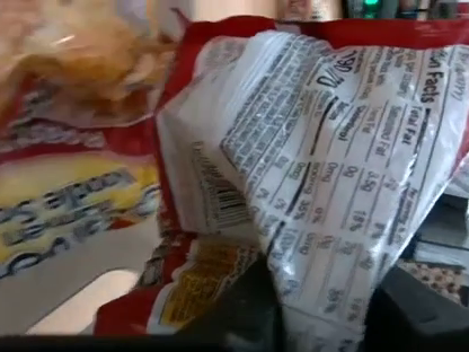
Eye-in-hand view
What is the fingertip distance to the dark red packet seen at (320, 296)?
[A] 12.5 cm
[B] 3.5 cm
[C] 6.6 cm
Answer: B
